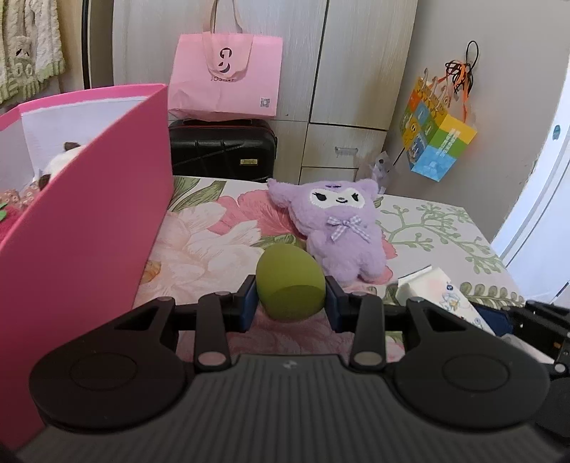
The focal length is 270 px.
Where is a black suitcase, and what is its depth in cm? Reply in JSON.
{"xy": [222, 149], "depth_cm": 68.8}
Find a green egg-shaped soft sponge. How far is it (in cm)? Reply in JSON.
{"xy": [289, 283], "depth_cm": 12.7}
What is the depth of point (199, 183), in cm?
26.9
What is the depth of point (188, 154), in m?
0.676
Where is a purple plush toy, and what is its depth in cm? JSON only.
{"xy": [337, 227], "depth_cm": 19.6}
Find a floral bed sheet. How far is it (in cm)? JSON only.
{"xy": [213, 243], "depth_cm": 20.9}
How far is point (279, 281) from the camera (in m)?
0.130
